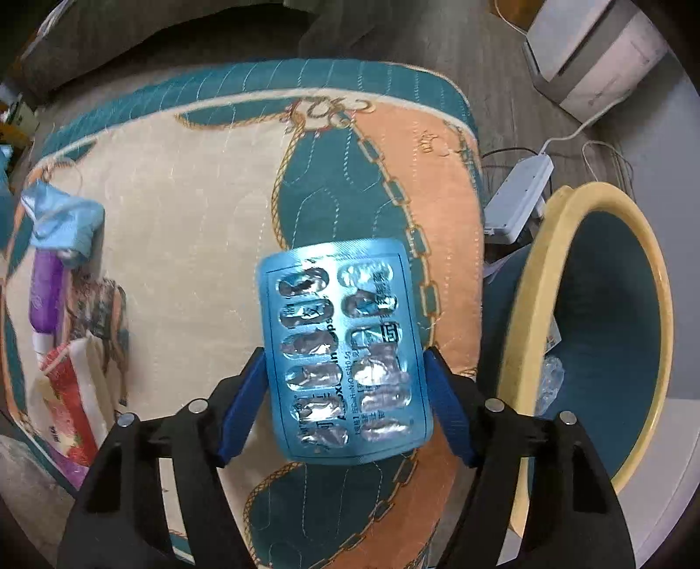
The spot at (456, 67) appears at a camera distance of 0.452m.
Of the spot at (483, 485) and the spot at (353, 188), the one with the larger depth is the spot at (353, 188).
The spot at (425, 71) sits 0.152m from the camera.
